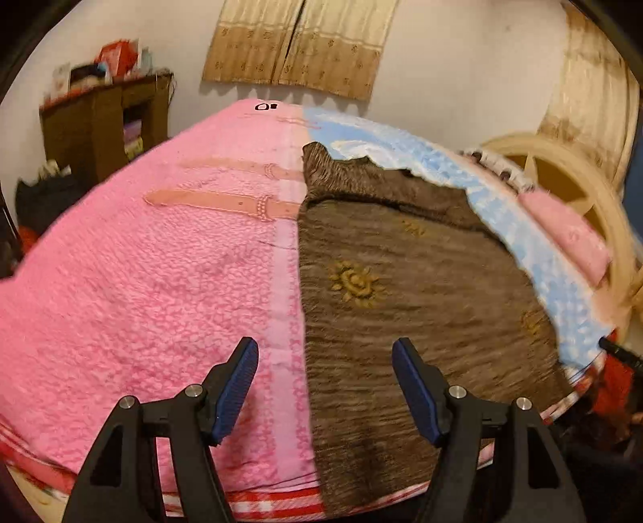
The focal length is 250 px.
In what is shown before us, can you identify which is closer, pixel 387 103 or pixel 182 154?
pixel 182 154

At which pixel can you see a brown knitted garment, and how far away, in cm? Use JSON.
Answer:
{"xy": [406, 290], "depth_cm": 22.5}

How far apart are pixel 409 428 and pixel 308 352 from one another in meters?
0.088

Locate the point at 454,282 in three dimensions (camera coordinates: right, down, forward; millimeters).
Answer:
(149, 6, 256)

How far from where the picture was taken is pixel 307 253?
22.2 centimetres

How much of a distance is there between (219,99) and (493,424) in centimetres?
244.9

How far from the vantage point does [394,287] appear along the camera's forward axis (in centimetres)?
22.3

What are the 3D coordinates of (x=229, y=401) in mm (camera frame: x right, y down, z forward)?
(-33, 43, 74)

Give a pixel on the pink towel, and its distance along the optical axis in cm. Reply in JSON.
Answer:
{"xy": [152, 281], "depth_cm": 15.4}

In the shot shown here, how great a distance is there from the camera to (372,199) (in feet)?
1.086

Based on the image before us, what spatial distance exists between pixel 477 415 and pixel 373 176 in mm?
413

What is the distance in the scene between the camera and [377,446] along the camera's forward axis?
12.4cm

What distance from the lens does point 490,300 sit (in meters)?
0.255

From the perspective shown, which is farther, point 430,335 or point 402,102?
point 402,102

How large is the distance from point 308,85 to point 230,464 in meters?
2.309

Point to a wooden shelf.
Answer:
(105, 124)

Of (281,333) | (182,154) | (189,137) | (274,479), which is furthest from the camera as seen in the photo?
(189,137)

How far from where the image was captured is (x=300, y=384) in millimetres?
141

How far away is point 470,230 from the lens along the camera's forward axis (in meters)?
0.377

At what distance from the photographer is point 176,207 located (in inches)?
8.63
